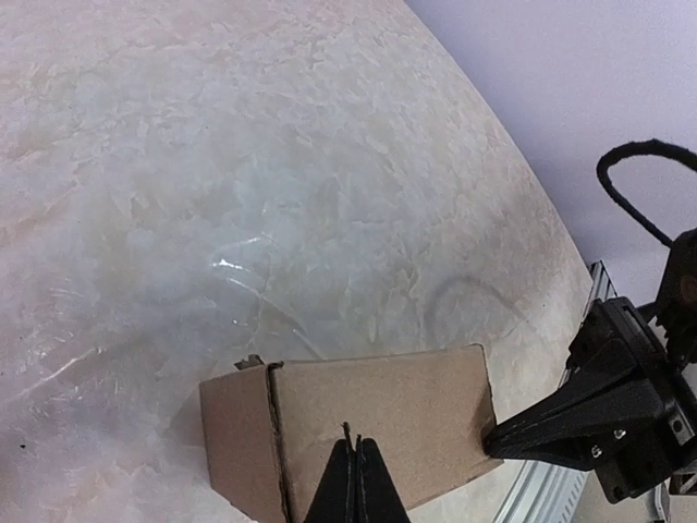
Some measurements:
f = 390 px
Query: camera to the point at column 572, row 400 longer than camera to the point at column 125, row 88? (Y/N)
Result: N
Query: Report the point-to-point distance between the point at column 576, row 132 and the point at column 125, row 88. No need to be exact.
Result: 627 millimetres
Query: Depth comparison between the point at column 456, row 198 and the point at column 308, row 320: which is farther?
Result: The point at column 456, row 198
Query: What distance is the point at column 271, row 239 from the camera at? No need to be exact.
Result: 251 millimetres
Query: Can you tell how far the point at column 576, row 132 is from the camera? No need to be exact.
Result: 536 millimetres
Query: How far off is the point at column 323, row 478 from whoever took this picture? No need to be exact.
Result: 73 millimetres
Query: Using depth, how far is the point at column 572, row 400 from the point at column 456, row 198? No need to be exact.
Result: 280 millimetres
